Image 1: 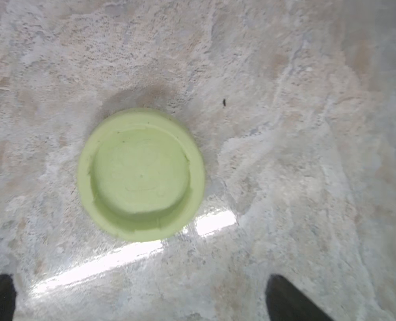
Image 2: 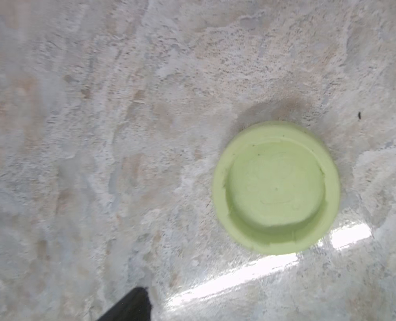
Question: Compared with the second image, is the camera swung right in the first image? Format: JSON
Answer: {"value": "yes"}

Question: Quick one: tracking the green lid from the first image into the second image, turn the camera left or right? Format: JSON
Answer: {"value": "right"}

